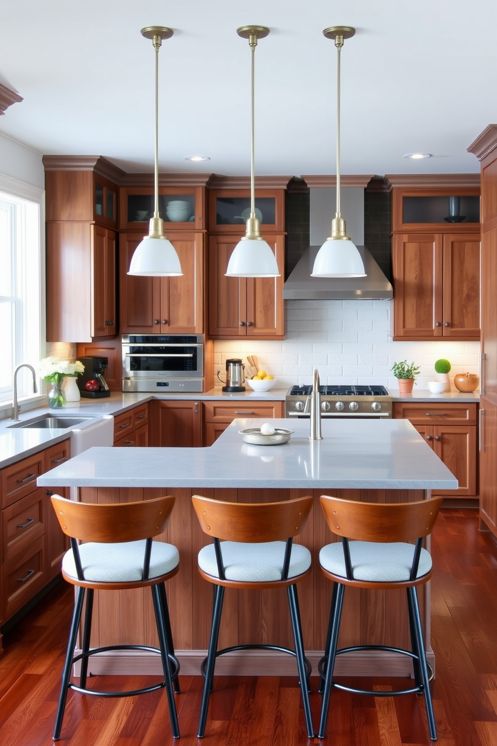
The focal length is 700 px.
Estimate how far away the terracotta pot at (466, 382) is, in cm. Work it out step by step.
Edge pixels: (453, 382), (479, 382)
Real span ≈ 21.3 cm
Span in pixels = 479 − 453 = 26 px
Depth = focal length × real span / span in pixels = 700 × 21.3 / 26 = 573.5 cm
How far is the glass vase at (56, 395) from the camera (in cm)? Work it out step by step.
Edge pixels: (58, 377), (62, 408)
Real span ≈ 21.4 cm
Span in pixels = √((62 − 58)² + (408 − 377)²) = 31 px
Depth = focal length × real span / span in pixels = 700 × 21.4 / 31 = 483.2 cm
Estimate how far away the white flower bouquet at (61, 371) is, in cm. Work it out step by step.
Edge pixels: (39, 364), (83, 372)
Real span ≈ 30.1 cm
Span in pixels = √((83 − 39)² + (372 − 364)²) = 45 px
Depth = focal length × real span / span in pixels = 700 × 30.1 / 45 = 468.2 cm
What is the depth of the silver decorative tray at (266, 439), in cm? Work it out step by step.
Edge pixels: (239, 433), (293, 433)
Real span ≈ 25.2 cm
Span in pixels = 293 − 239 = 54 px
Depth = focal length × real span / span in pixels = 700 × 25.2 / 54 = 326.7 cm
